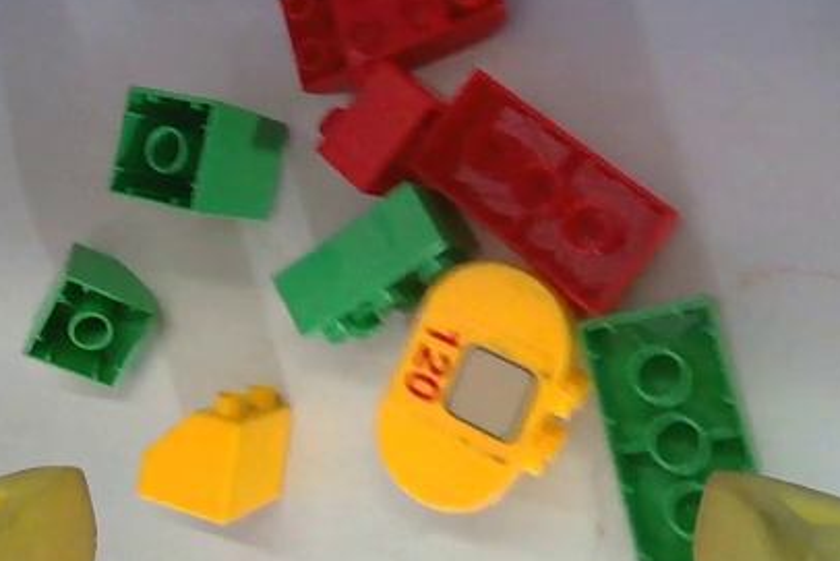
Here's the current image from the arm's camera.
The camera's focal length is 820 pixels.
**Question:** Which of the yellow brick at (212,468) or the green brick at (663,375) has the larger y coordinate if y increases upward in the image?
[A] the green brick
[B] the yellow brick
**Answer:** A

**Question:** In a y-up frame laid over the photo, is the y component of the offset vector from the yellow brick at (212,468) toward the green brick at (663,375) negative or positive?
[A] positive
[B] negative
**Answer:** A

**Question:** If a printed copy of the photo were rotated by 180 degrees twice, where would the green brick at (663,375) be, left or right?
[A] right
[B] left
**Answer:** A

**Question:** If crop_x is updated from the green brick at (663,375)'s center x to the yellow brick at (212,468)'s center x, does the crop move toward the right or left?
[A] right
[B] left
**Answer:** B

